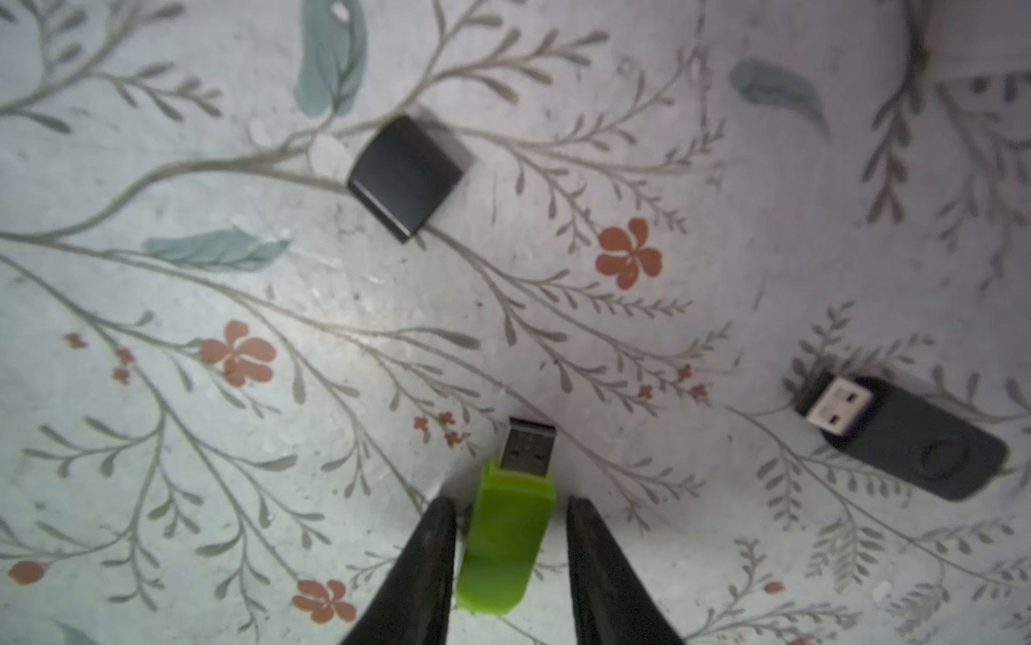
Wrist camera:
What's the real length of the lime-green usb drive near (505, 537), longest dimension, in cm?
Approx. 5.2 centimetres.
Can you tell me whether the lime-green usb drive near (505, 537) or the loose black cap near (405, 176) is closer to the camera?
The loose black cap.
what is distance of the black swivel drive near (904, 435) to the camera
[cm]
Approx. 8.6 centimetres.
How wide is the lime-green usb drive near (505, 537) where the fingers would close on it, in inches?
Approx. 0.8 inches.
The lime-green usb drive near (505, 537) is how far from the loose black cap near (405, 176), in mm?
Approx. 80 millimetres.
